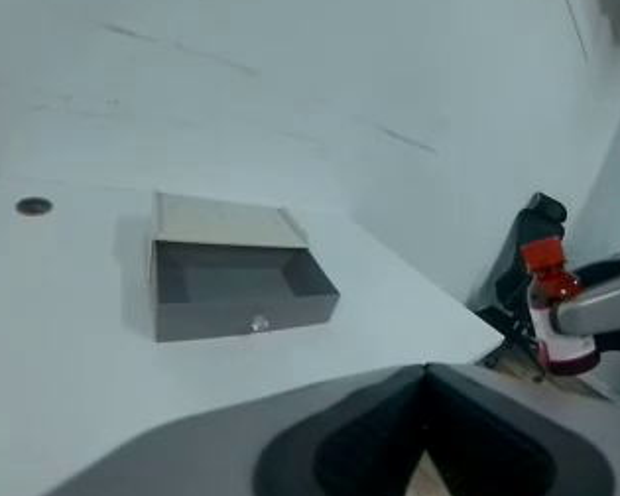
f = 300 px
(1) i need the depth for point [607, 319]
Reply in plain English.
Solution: Point [607, 319] has a depth from the camera of 4.8 in.
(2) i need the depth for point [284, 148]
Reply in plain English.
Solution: Point [284, 148] has a depth from the camera of 25.8 in.
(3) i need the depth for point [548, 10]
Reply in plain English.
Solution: Point [548, 10] has a depth from the camera of 26.6 in.
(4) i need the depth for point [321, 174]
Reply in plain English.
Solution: Point [321, 174] has a depth from the camera of 28.4 in.
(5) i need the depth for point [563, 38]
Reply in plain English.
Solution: Point [563, 38] has a depth from the camera of 30.8 in.
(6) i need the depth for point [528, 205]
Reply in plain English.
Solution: Point [528, 205] has a depth from the camera of 51.8 in.
